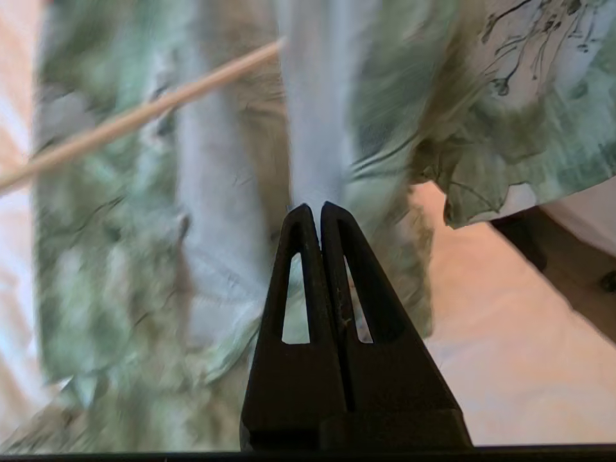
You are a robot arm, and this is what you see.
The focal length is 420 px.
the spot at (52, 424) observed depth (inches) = 10.9
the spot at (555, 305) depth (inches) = 15.6
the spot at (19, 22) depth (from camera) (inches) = 20.1
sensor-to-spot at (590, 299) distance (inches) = 45.2
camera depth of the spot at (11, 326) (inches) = 12.2
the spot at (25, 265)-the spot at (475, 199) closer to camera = spot at (475, 199)
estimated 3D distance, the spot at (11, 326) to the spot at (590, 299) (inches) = 51.3
